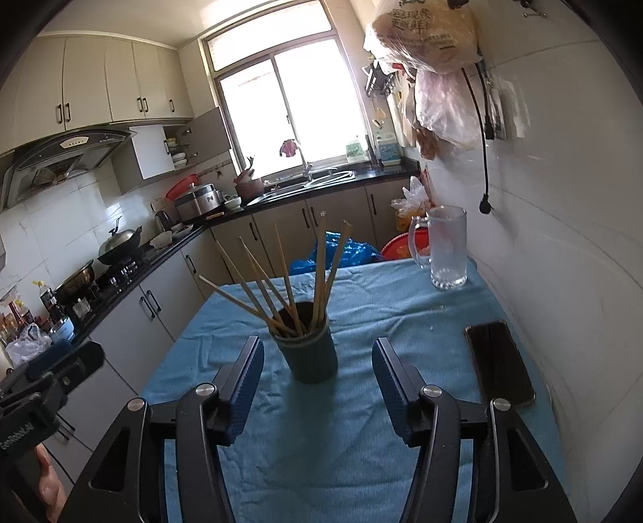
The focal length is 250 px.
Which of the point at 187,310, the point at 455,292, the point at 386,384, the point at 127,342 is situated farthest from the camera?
the point at 187,310

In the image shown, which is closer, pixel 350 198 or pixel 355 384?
pixel 355 384

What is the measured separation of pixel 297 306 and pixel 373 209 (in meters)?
1.185

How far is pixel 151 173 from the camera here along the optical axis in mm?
1327

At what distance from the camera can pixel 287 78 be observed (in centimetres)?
153.4

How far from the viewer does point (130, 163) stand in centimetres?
119.5

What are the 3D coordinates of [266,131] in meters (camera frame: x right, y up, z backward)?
(-0.431, 1.243, -1.801)

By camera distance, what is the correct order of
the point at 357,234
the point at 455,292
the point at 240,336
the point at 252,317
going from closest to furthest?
the point at 455,292
the point at 240,336
the point at 252,317
the point at 357,234

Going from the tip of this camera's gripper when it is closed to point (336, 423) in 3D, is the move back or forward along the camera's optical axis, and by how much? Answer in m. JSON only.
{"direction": "forward", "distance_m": 0.149}

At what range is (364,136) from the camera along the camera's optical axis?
1662 mm

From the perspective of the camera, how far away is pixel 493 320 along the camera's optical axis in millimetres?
337

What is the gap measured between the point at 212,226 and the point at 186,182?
549 millimetres

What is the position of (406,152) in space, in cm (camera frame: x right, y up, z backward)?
(60.6, 85.3, -144.5)

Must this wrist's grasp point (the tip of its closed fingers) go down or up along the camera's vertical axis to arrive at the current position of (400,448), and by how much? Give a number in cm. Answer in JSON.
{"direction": "down", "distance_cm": 16.2}

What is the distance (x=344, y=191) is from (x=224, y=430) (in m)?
1.437

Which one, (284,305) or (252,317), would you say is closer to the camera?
(284,305)

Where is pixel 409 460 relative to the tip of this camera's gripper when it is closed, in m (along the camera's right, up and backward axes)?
(0.103, -0.168, -0.078)

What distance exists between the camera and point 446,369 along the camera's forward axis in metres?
0.300

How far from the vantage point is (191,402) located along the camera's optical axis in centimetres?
6.8

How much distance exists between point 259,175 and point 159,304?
1414 mm

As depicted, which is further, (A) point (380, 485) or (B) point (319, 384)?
(B) point (319, 384)

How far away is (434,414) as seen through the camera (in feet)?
0.205

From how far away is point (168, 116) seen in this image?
1341 millimetres

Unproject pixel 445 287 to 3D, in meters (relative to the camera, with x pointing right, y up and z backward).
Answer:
(0.260, -0.019, -0.453)

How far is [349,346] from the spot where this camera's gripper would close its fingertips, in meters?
0.281

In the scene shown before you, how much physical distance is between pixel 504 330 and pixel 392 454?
0.830ft

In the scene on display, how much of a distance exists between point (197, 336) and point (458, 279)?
0.586 m
